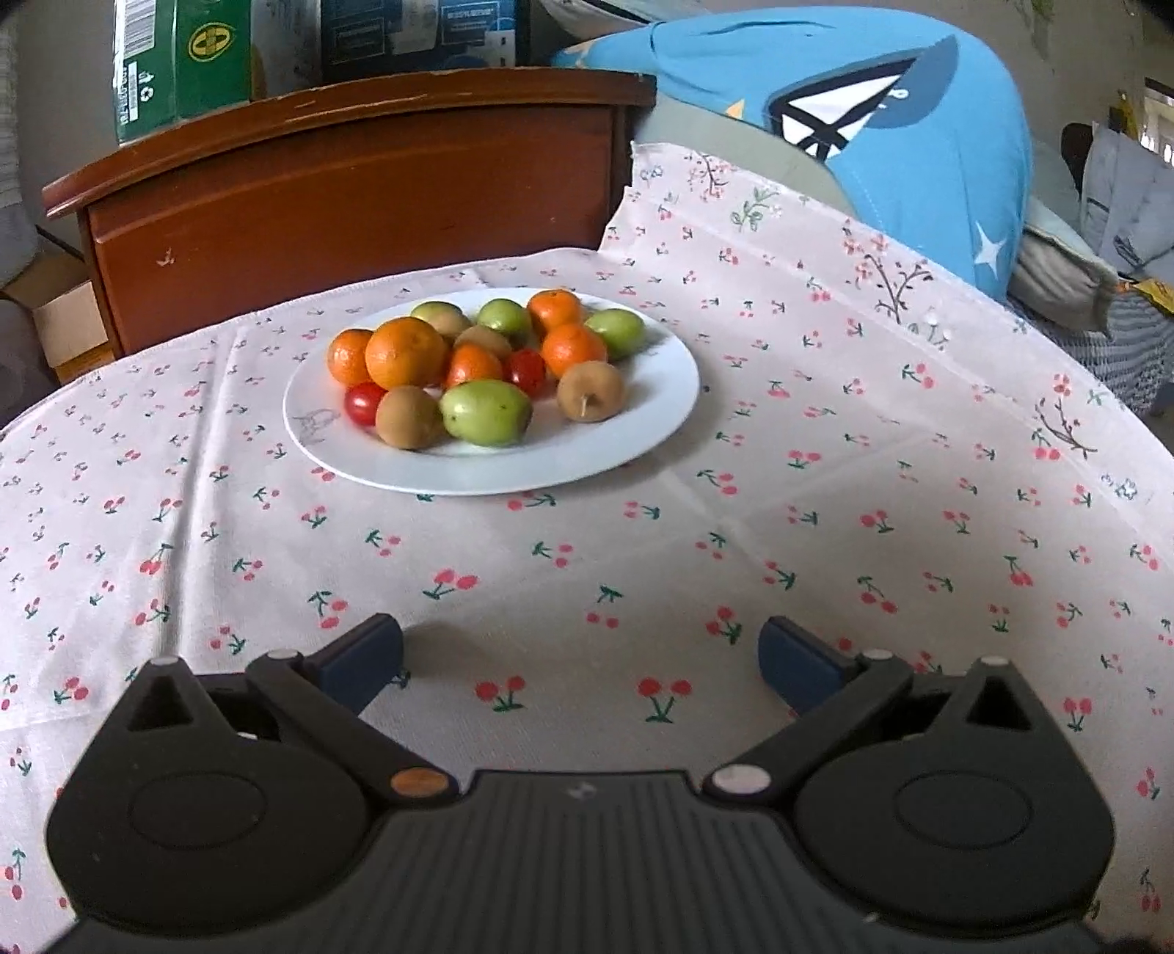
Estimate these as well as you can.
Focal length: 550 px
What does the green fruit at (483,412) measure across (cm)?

About 3.6 cm across.

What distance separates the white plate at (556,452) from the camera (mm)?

Looks like 214 mm.

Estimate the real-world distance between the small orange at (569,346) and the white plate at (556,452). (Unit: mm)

Best guess: 60 mm.

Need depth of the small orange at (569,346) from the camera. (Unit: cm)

Roughly 24.4 cm.

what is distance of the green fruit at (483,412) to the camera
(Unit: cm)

Somewhere near 20.7 cm.

